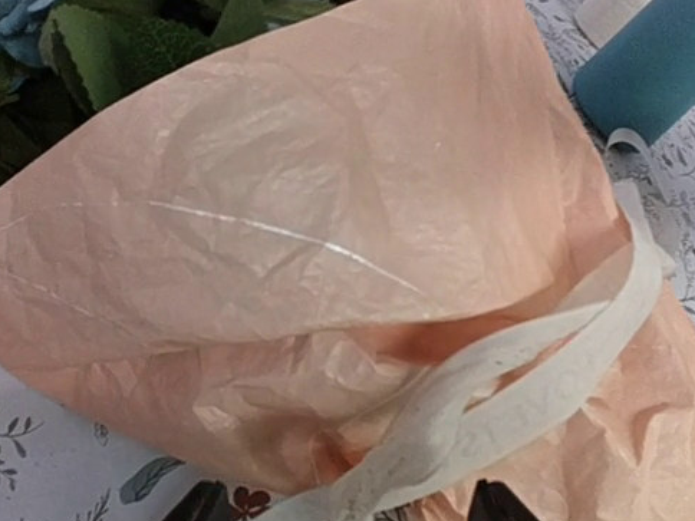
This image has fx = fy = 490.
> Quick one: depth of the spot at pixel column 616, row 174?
The z-distance from the camera to the spot at pixel column 616, row 174 is 36.5 cm.
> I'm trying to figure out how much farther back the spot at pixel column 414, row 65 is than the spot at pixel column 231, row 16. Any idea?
The depth of the spot at pixel column 414, row 65 exceeds that of the spot at pixel column 231, row 16 by 2.6 cm.
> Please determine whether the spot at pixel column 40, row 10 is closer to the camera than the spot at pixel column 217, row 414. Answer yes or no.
Yes.
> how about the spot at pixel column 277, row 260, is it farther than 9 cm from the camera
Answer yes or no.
Yes.
